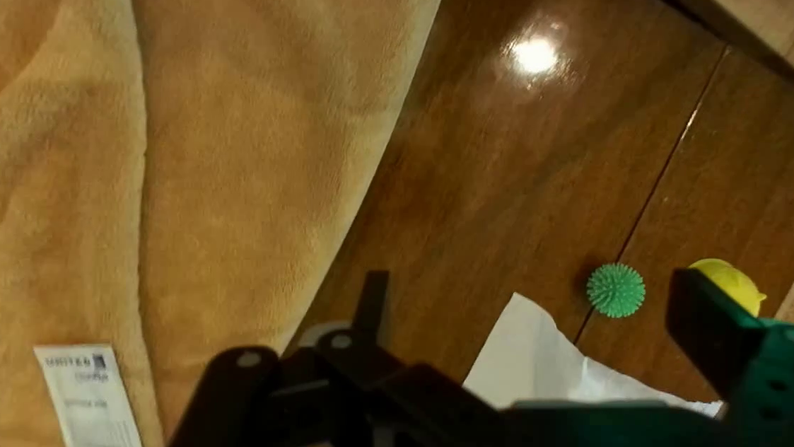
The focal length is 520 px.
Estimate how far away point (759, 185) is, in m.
0.396
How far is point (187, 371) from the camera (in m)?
0.341
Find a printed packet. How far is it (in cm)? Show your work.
Pixel: (88, 403)
Edges: (56, 415), (126, 394)
Apparent span = sqrt((126 - 56)^2 + (415 - 394)^2) = 73 px
Real span ≈ 4.7 cm
Depth = focal length * real span / apparent span = 520 * 4.7 / 73 = 33.5 cm
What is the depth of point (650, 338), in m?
0.397
